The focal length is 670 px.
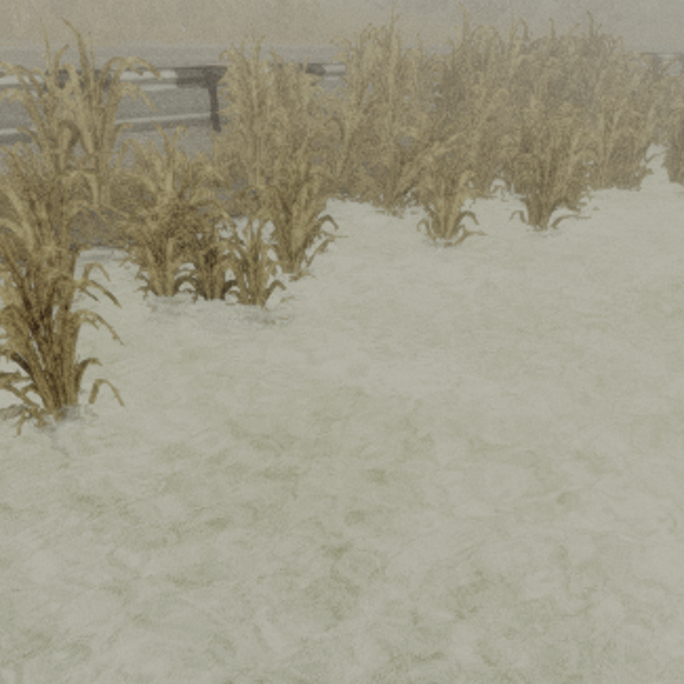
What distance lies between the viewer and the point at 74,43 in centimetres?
1883

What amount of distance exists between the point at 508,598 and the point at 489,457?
1585mm

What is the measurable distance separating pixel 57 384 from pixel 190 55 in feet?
45.9

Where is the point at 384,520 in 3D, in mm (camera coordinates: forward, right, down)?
(5042, 343, 1393)

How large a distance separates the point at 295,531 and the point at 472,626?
149 cm

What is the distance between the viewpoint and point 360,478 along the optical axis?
18.0ft

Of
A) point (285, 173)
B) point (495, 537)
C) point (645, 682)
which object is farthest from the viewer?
point (285, 173)

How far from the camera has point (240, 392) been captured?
21.7ft

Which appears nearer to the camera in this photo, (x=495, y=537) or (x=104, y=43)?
(x=495, y=537)

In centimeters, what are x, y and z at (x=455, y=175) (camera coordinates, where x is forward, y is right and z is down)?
(846, 146, -199)

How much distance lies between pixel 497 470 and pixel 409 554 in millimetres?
1290

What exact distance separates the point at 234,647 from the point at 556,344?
5138 mm

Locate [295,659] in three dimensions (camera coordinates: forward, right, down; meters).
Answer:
(3.98, -0.27, 1.95)

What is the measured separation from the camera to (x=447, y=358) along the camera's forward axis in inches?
287

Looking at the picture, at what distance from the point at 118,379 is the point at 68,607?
8.96ft

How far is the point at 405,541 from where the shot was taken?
4843 mm

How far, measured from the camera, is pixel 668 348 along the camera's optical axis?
7.65 m

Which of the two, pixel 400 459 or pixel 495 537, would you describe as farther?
pixel 400 459

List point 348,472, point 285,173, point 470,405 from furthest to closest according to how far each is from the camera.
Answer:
1. point 285,173
2. point 470,405
3. point 348,472

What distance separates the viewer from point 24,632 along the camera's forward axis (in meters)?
4.21

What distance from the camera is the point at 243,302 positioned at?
6912 mm

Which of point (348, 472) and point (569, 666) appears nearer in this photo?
point (569, 666)

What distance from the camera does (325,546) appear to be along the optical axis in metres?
4.81
